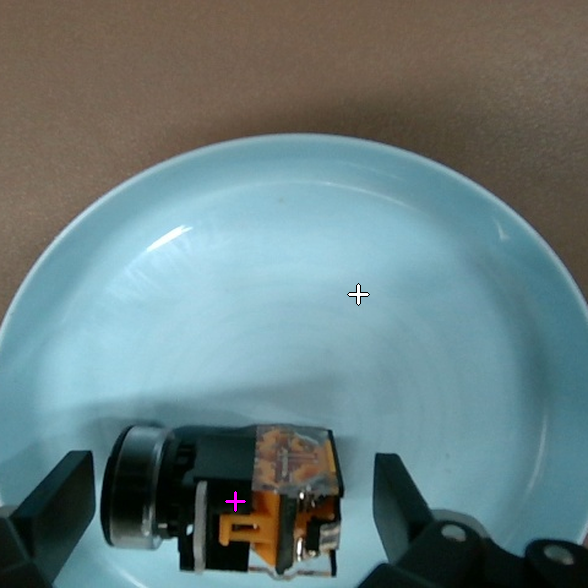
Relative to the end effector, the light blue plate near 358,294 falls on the right.
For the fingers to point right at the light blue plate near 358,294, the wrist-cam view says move up.
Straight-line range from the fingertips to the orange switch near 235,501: 4 centimeters.
